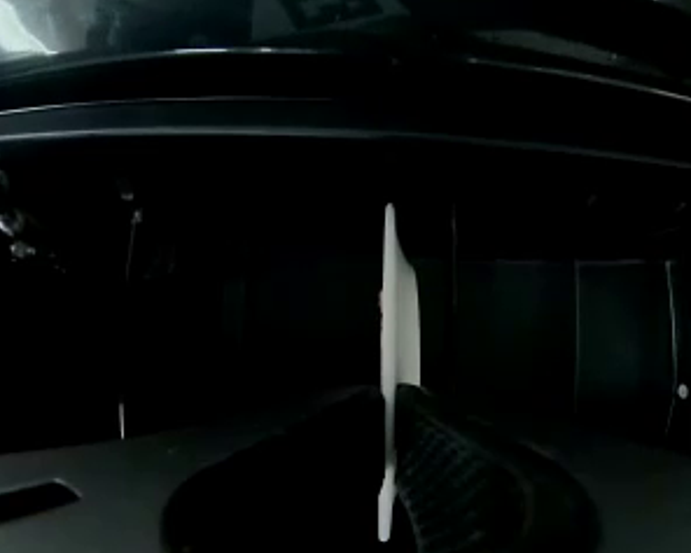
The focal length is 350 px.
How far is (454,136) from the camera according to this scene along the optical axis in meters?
0.116

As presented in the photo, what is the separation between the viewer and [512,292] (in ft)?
1.446

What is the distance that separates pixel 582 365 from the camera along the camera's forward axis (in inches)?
17.18

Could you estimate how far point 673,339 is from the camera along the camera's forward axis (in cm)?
43.6

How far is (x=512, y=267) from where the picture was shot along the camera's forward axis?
1.449ft

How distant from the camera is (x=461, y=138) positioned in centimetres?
11.6

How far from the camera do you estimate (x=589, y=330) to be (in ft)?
1.436

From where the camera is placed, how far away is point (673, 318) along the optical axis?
0.436 meters
